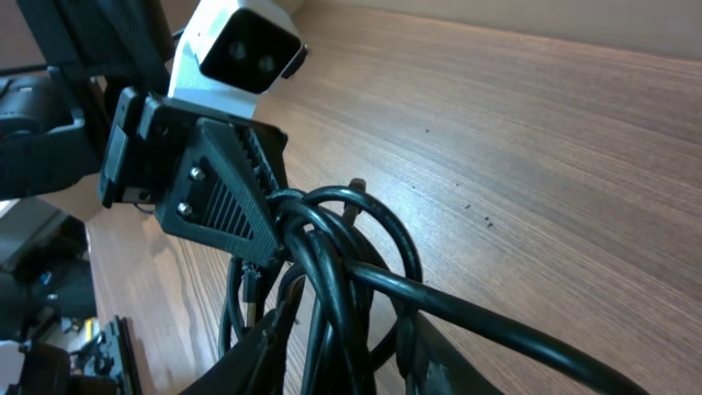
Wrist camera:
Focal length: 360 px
(1) Does pixel x=317, y=65 lie farther from the camera than pixel x=513, y=374? Reply YES or NO.
Solution: YES
(2) Does pixel x=199, y=113 lie farther from the camera than pixel x=272, y=90? Reply YES or NO.
Solution: NO
(3) Does pixel x=203, y=35 lie farther from the camera than pixel x=461, y=339? Reply YES or NO.
Solution: NO
(4) Check whether the distance from the camera to pixel x=213, y=214 is below 0.4 metres. Reply YES or NO.
Solution: YES
(5) how far is it pixel x=461, y=339 to pixel x=272, y=90
Answer in m.
Solution: roughly 0.611 metres
(6) how far between pixel x=317, y=65 and pixel x=213, y=214
Answer in m.
Solution: Around 0.604 metres.
(7) Distance from pixel x=203, y=35 to pixel x=199, y=113? Answer in m.
Solution: Around 0.037 metres.
